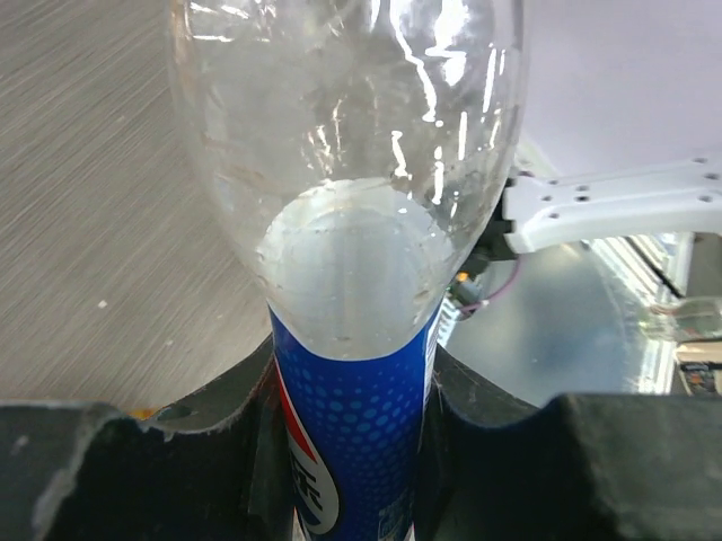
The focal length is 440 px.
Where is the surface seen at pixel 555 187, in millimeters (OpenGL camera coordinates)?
(176, 78, -400)

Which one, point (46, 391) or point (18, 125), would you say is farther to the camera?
point (18, 125)

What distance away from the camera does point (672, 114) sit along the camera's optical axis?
58.8cm

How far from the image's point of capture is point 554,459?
0.123 feet

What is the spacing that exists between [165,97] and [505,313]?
1.602 feet

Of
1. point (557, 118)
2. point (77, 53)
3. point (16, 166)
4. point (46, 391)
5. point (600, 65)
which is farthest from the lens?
point (557, 118)

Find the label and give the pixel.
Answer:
[355,440]

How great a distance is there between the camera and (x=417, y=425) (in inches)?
3.55

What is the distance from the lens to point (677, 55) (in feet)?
1.756

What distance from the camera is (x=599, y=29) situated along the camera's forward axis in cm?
55.3

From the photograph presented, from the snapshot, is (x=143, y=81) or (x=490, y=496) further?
(x=143, y=81)

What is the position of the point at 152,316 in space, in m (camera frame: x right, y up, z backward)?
(-0.182, -0.038, -0.383)

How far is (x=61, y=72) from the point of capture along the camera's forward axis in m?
0.387

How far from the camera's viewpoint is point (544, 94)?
65.1cm

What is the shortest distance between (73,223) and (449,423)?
401 mm

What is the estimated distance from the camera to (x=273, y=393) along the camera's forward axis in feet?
0.303

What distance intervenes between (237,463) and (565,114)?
0.726 m

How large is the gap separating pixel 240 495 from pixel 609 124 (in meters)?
0.730
